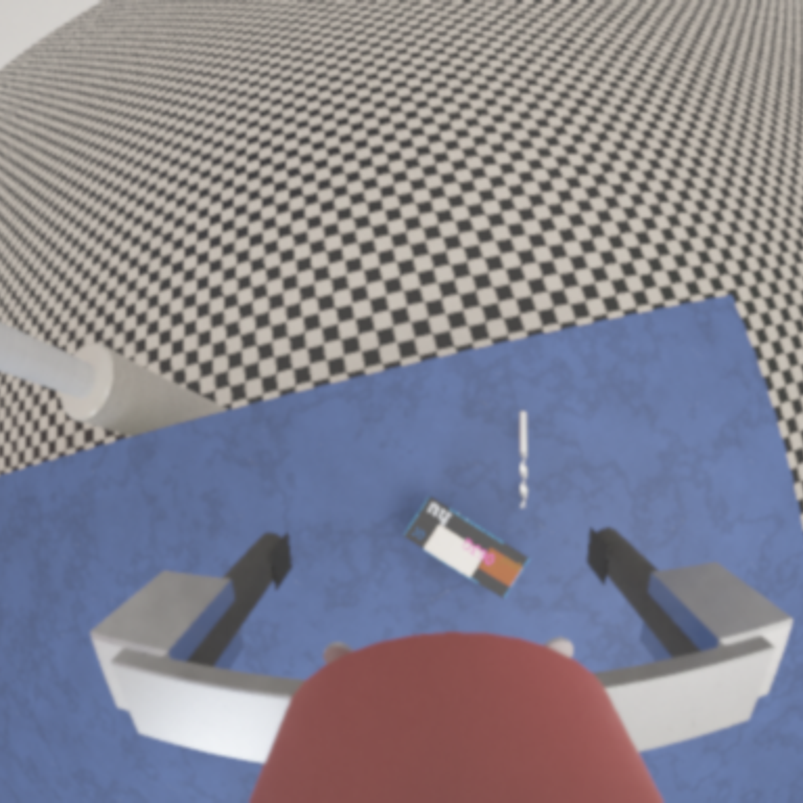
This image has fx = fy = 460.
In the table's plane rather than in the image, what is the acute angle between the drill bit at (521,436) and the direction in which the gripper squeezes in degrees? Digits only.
88

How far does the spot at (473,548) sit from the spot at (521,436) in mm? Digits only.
112

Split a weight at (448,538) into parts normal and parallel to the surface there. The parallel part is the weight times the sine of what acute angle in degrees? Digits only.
0

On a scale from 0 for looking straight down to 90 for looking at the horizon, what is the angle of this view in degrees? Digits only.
15

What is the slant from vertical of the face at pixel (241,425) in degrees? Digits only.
90

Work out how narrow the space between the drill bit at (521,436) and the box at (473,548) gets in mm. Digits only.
33

